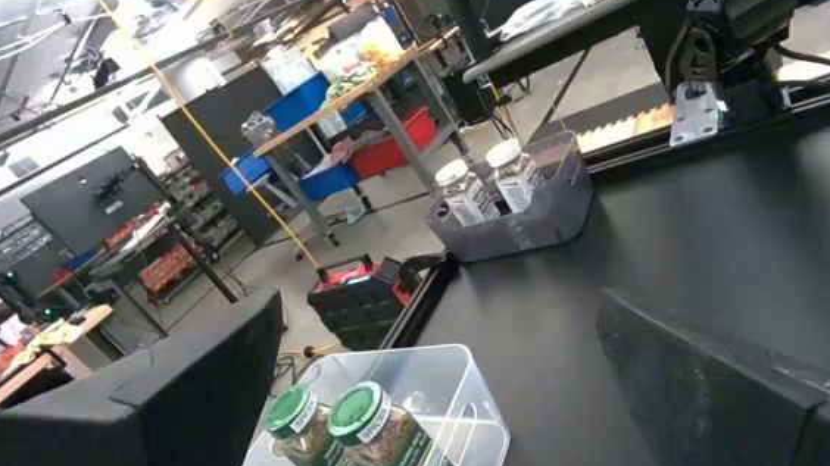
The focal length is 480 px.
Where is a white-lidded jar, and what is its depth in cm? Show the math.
Position in the image: (514, 166)
Opposite edges: (496, 184), (536, 165)
Size in the image = sqrt((536 - 496)^2 + (184 - 165)^2) = 44 px
True size ≈ 5.4 cm
Distance from the camera = focal length * true size / size in the image = 480 * 5.4 / 44 = 58.9 cm
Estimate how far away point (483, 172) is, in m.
0.713
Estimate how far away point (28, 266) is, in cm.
357.5
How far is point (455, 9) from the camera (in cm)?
104.2
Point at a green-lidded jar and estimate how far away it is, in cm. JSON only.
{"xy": [392, 449], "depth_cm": 31.5}
